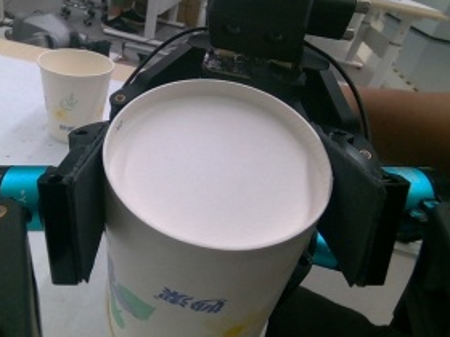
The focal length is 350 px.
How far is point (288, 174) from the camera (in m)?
0.087
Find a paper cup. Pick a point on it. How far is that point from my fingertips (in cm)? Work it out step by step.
Where the fingertips would meet: pixel (205, 167), depth ≈ 11.4 cm
Paper cup: pixel (68, 79), depth ≈ 31.4 cm
Ahead = object depth - fingertip depth = 31.4 - 11.4 = 20.0 cm
Right of the fingertips ≈ -10.6 cm
Down from the fingertips ≈ -6.6 cm
Straight-line distance = sqrt(ahead^2 + right^2 + down^2) = sqrt(20.0^2 + (-10.6)^2 + (-6.6)^2) = 23.6 cm
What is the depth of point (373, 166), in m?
0.082
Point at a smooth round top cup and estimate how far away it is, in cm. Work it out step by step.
Position in the image: (219, 169)
Edges: (105, 165), (328, 165)
Size in the image = 328 - 105 = 223 px
Physical size ≈ 5.6 cm
Distance = focal length * physical size / size in the image = 350 * 5.6 / 223 = 8.8 cm
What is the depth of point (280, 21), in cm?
14.2
